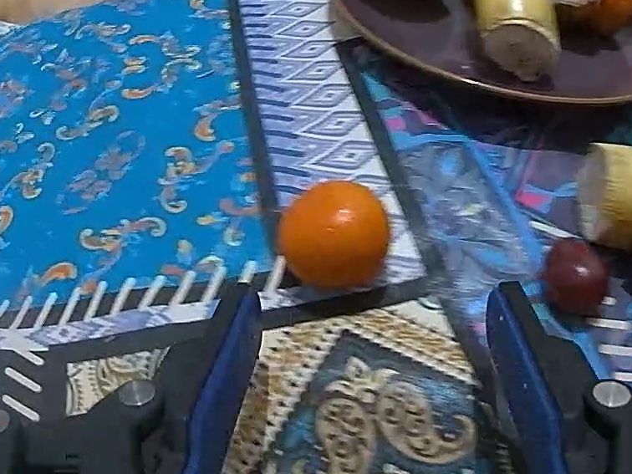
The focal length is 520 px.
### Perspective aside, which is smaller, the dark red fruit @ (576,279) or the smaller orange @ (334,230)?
dark red fruit

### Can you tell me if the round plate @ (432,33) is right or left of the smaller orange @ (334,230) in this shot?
right

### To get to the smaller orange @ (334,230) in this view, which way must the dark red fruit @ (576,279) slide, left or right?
left

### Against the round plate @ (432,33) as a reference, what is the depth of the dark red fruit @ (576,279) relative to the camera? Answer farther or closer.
closer

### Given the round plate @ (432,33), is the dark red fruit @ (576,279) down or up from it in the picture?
down

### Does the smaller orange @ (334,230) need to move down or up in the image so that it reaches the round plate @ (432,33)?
up

